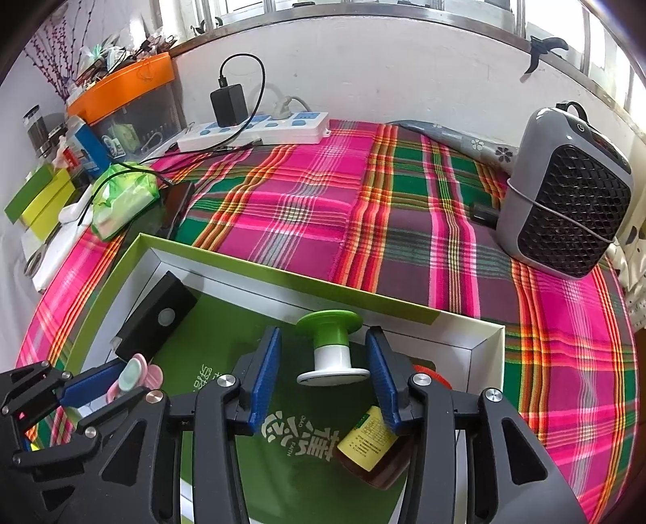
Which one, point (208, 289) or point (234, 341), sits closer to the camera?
point (234, 341)

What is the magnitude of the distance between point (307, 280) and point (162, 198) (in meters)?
0.229

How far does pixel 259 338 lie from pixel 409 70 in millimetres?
402

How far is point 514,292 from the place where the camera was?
5.67 inches

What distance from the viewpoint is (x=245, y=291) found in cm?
15.1

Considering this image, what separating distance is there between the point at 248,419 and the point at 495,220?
23.3cm

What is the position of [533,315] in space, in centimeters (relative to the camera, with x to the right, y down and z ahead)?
(15.5, 3.3, 13.1)

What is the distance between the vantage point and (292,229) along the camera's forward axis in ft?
0.643

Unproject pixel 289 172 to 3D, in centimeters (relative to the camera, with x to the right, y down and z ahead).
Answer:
(-3.4, -10.5, 25.1)

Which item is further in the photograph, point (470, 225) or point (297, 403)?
point (470, 225)

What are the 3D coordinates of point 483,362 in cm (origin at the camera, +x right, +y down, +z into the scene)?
(8.4, 4.8, 10.2)

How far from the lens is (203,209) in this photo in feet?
0.730

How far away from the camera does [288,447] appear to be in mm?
100

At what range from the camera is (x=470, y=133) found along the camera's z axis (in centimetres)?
30.3

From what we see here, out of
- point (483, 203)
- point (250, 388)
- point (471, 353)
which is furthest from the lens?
point (483, 203)

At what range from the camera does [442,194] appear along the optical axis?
0.219 m

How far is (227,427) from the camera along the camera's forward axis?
5.9cm

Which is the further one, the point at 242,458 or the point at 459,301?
the point at 459,301

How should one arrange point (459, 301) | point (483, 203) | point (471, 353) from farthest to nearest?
point (483, 203)
point (459, 301)
point (471, 353)

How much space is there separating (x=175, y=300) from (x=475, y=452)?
16.5 centimetres

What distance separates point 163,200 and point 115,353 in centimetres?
19.4

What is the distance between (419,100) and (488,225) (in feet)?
0.825

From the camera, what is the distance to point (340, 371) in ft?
0.314
